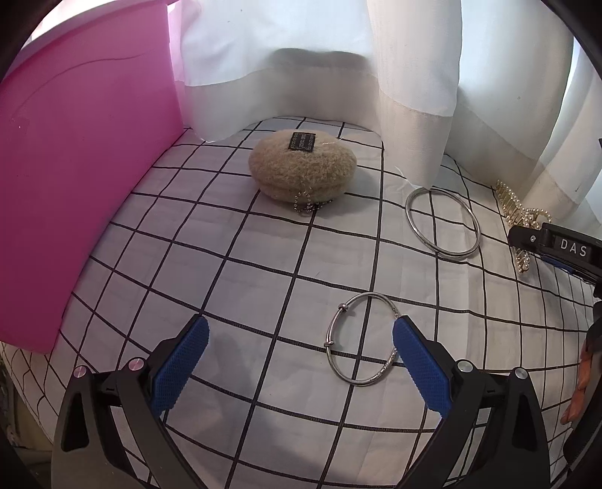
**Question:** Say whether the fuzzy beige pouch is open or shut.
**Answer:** Shut

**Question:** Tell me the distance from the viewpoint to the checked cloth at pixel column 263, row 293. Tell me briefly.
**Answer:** The depth is 5.3 inches.

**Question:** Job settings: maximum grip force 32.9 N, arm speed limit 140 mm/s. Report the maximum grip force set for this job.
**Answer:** The maximum grip force is 32.9 N.

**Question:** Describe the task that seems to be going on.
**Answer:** The gripper seems to be about to pick up a silver bangle from the checked surface.

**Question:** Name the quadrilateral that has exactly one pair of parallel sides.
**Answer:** A trapezoid (trapezium)

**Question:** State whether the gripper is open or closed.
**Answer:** Open

